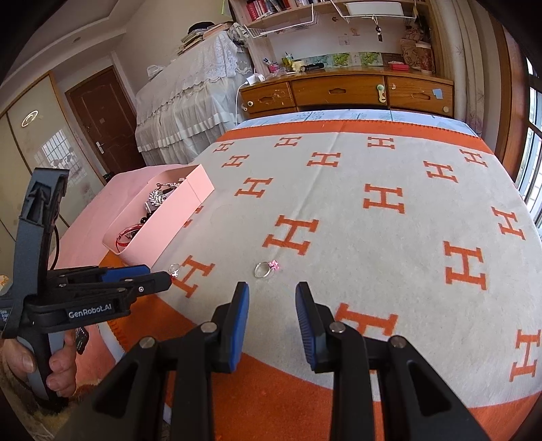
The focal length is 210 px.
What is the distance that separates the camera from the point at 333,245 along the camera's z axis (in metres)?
0.182

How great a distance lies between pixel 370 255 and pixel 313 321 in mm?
105

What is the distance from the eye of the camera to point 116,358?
148 millimetres

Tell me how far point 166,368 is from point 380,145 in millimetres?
365

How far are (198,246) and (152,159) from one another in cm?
223.2

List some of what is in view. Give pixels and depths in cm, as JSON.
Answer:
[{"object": "pink stone", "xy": [275, 264], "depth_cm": 18.4}, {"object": "wooden desk", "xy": [339, 88], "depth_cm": 78.9}]

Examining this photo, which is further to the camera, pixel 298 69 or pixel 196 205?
pixel 298 69

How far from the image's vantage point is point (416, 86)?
0.565 metres

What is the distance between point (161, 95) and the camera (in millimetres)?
1363

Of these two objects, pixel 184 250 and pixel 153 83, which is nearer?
pixel 184 250

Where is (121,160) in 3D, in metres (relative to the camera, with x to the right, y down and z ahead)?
(-2.293, -1.113, 2.409)

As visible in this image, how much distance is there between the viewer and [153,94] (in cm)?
143.5

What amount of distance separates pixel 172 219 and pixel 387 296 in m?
0.265

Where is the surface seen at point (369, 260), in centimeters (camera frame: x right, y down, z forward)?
(8.2, 2.2, 15.9)

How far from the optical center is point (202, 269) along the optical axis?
20.9 cm

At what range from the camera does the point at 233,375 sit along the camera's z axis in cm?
12.6

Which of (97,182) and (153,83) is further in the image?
(97,182)

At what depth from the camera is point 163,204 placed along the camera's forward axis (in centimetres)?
24.4
